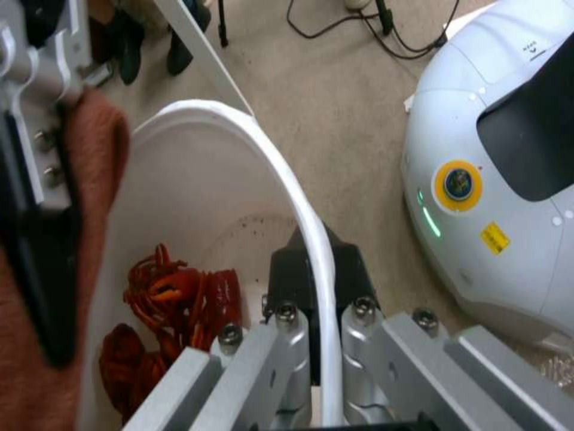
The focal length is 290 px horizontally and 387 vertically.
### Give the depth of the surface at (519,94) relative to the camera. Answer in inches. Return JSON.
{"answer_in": 23.2}

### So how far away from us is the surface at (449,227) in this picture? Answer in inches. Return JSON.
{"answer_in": 23.3}

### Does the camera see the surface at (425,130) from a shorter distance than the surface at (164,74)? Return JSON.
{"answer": true}

